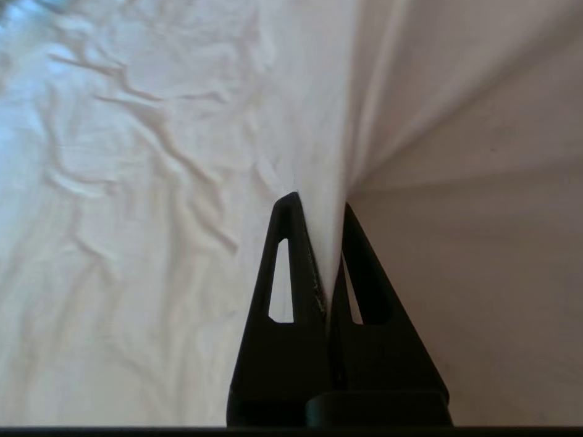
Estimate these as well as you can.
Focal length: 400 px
**Where along the depth axis is the surface at 278,28, counting from the camera?**
23.7 inches

**Where along the depth axis is the surface at 277,155, counting from the camera?**
20.1 inches

**Where along the depth axis is the surface at 228,61, counting from the camera?**
24.9 inches

**Where along the depth axis is the surface at 154,116, counting from the camera?**
26.4 inches

**Where along the depth axis is the surface at 280,128, counting from the camera?**
20.7 inches

**Where along the depth axis is the surface at 96,194, counting from the camera?**
26.2 inches

